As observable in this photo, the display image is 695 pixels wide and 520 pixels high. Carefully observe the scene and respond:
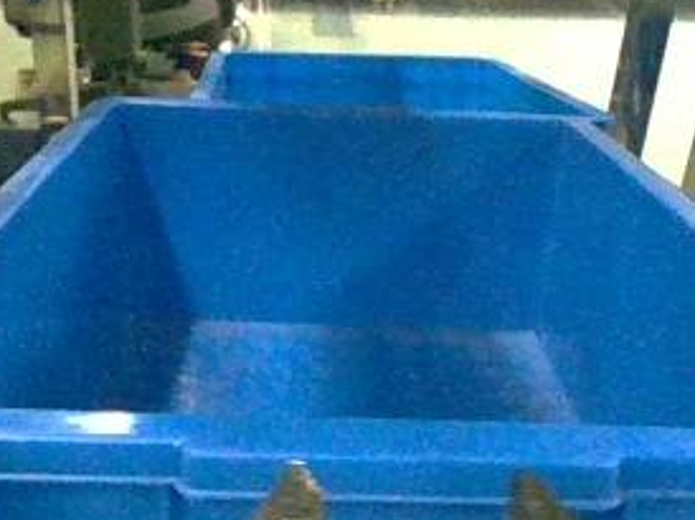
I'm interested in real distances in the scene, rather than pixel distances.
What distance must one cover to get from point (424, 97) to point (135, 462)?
925 mm

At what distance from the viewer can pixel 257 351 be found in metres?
0.734

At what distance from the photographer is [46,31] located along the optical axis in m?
1.064

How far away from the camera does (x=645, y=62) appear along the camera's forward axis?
1150 millimetres

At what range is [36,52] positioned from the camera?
1.073 m

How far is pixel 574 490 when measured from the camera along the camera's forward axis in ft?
0.931

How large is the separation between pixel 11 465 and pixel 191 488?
0.168 feet

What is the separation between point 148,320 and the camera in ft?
2.484

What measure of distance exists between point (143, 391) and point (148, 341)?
66mm

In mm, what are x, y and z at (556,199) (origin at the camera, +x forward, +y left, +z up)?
(749, -152, 44)

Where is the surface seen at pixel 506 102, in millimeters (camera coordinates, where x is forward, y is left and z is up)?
(1058, -163, 162)

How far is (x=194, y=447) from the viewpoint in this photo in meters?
0.275

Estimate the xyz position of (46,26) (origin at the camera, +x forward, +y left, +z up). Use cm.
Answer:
(106.2, 31.7, 24.6)

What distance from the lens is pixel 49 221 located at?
1.721 feet

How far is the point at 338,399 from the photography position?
2.229 feet
